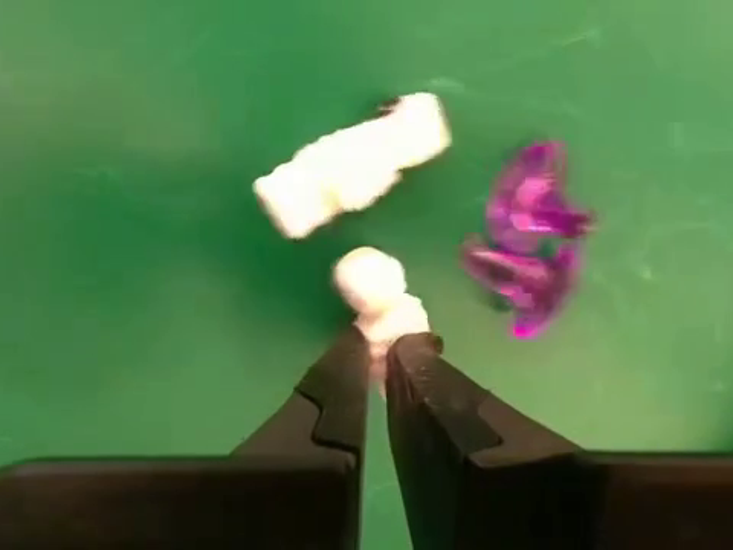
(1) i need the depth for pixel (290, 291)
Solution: roughly 4.2 in
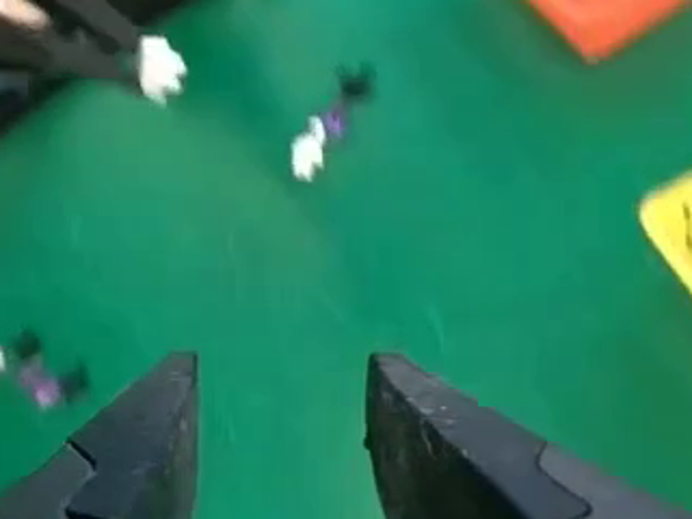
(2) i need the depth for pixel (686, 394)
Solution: roughly 13.8 in
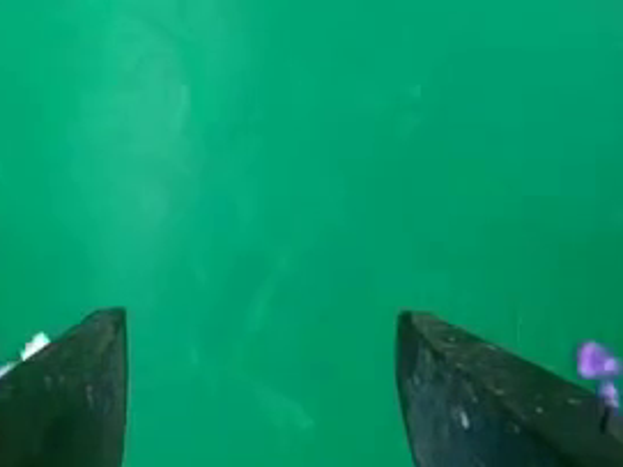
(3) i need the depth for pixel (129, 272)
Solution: roughly 10.7 in
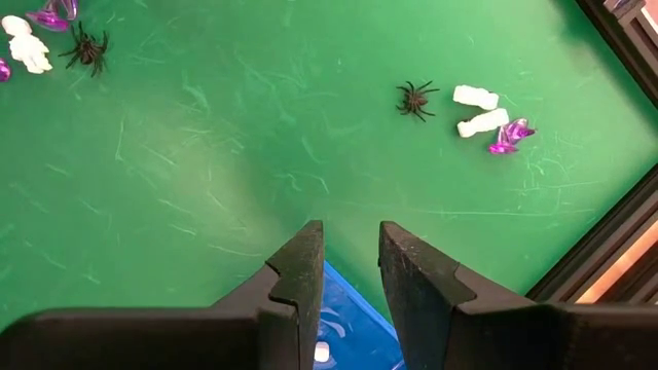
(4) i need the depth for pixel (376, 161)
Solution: roughly 10.0 in
